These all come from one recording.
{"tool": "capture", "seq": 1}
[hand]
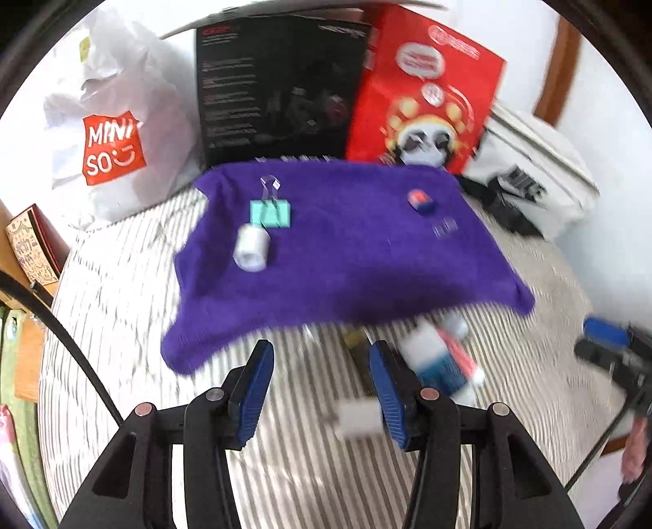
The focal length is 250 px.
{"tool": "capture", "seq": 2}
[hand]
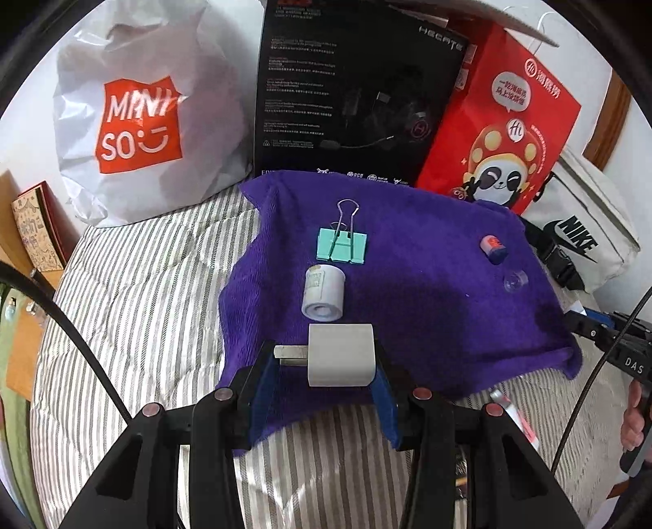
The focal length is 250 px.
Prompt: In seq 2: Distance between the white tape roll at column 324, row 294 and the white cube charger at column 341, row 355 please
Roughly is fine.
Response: 70 mm

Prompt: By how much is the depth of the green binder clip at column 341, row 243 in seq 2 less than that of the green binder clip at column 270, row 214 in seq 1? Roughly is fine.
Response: 45 mm

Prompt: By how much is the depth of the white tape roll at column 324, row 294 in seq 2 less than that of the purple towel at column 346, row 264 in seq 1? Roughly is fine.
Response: 81 mm

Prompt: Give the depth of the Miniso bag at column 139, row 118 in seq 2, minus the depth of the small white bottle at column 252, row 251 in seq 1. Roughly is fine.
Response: -91 mm

